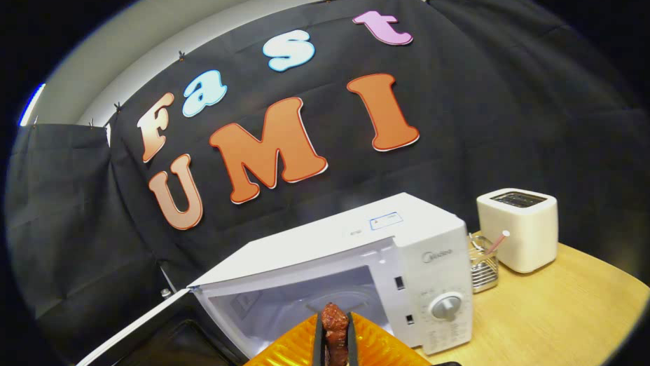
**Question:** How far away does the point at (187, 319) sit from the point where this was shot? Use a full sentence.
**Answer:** Looking through the camera, the point at (187, 319) is about 23.4cm away.

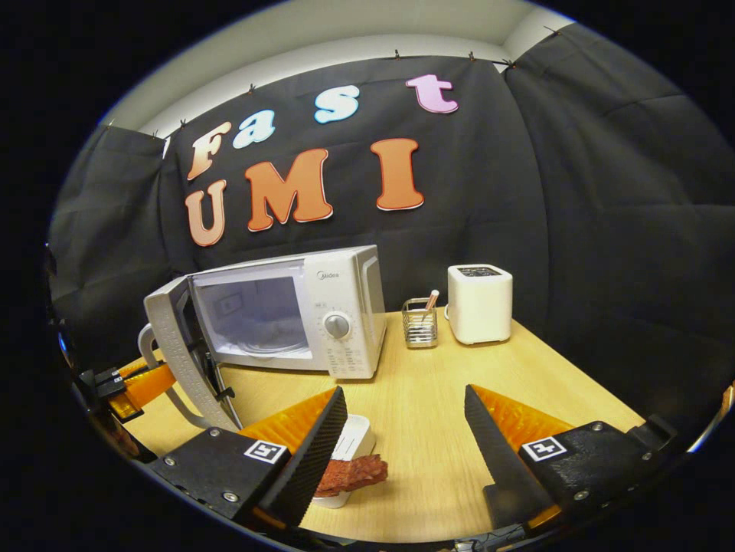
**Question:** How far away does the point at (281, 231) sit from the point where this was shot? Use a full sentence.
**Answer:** Looking through the camera, the point at (281, 231) is about 85.5cm away.

